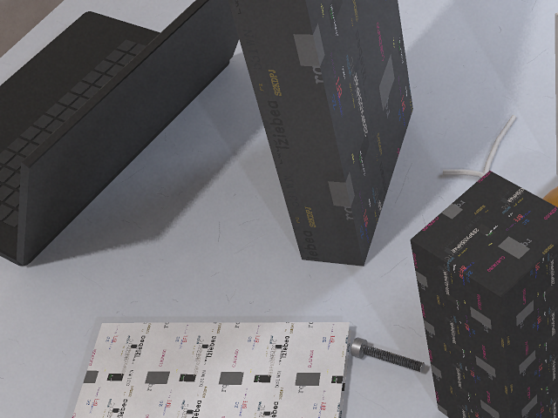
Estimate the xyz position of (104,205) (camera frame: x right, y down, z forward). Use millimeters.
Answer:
(-166, -3, 981)

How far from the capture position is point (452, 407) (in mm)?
734

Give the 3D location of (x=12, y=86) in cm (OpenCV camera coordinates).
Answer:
(-28.9, -13.3, 112.3)

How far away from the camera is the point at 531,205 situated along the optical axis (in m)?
0.621

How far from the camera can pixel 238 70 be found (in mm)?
1082

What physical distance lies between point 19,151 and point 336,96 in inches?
16.59

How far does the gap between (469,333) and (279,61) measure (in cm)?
23.0

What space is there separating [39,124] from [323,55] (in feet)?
1.463

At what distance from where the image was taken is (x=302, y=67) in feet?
2.354

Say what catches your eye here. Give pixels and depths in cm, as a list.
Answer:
- laptop (102, 118): 84.0 cm

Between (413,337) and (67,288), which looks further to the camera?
(67,288)

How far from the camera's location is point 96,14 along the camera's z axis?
1187 millimetres

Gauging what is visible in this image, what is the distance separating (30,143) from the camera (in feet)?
3.436

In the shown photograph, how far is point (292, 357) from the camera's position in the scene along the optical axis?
2.634 ft

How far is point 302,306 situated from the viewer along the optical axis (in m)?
0.850

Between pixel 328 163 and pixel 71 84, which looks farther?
pixel 71 84

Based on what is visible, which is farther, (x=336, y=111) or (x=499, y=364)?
(x=336, y=111)

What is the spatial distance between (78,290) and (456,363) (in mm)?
375
